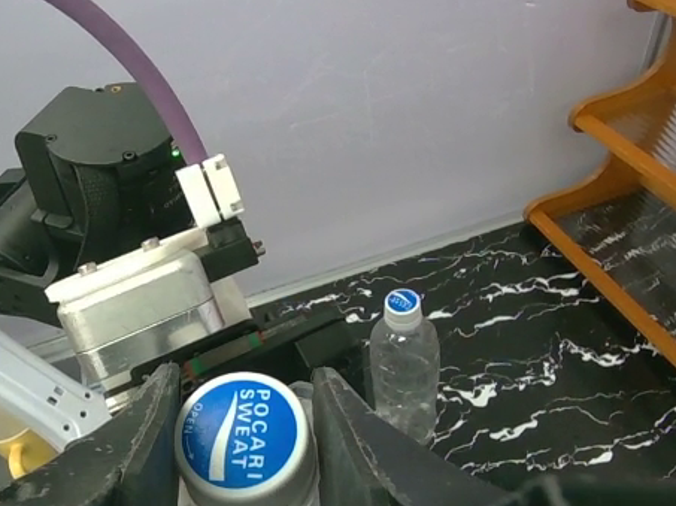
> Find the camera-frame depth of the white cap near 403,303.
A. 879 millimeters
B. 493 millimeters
B.
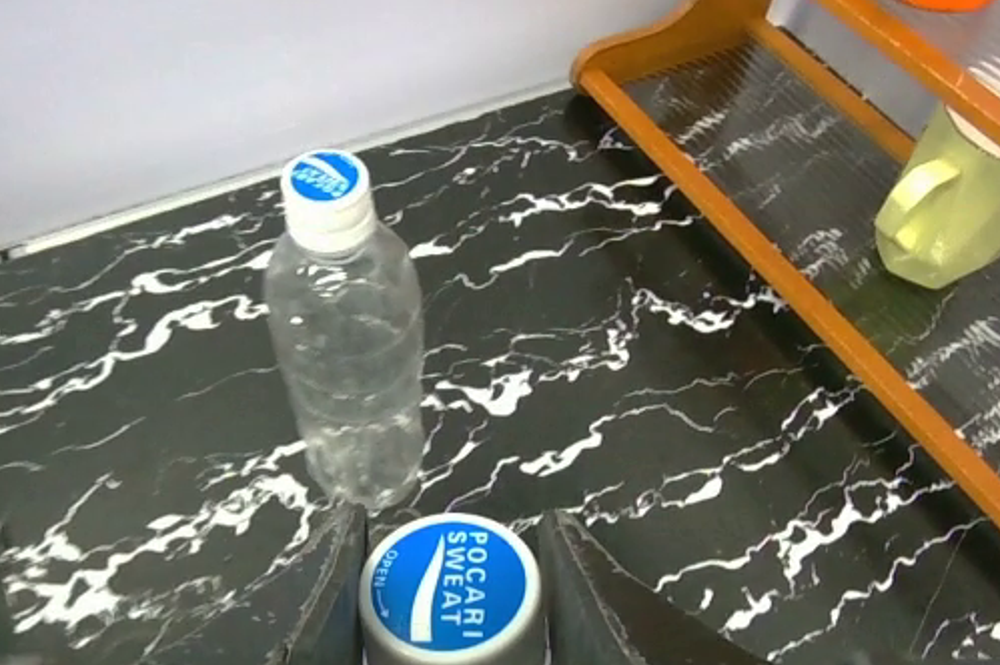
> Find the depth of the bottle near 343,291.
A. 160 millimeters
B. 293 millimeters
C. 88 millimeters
B.
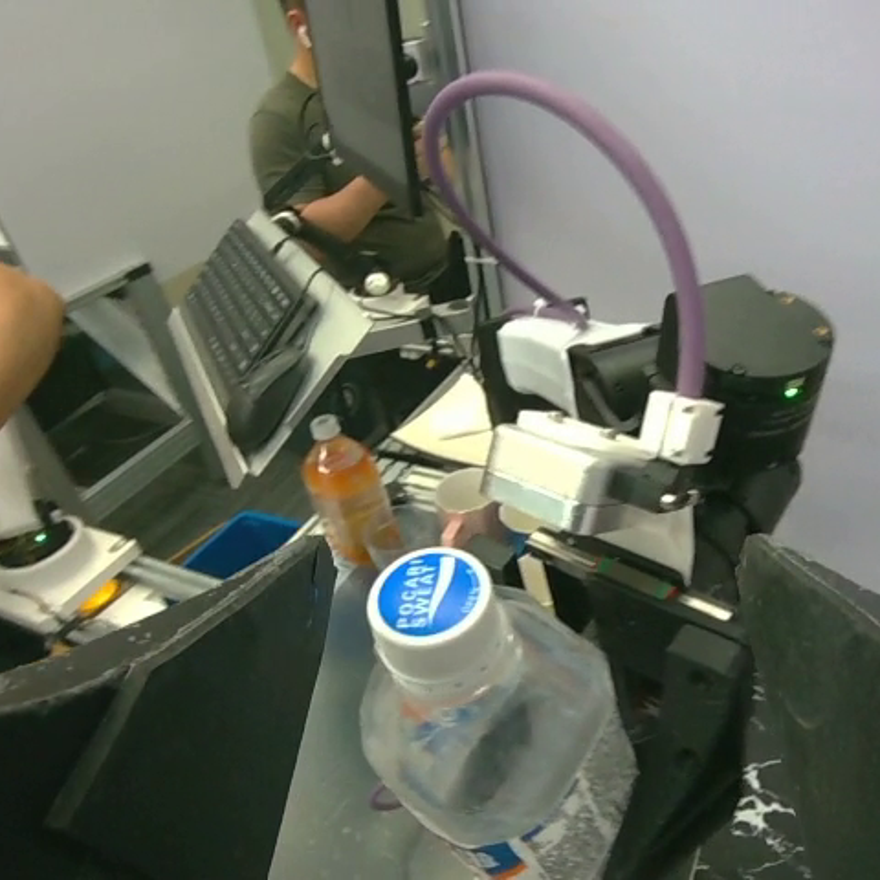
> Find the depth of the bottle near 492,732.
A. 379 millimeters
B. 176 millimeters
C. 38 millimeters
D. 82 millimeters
B.
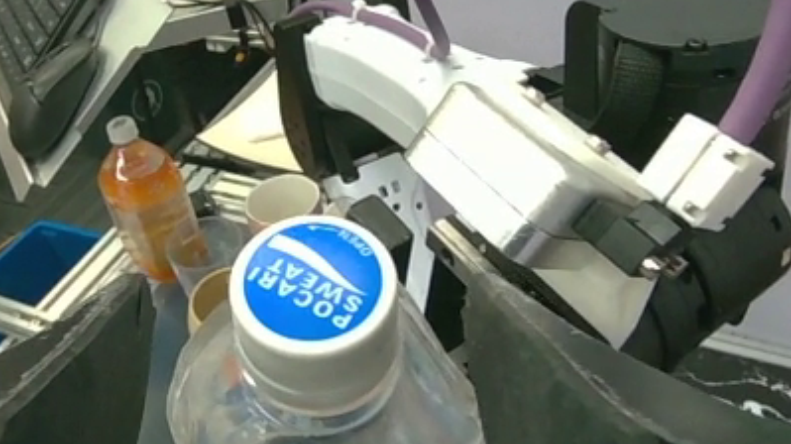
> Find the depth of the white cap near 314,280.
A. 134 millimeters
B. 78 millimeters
A.
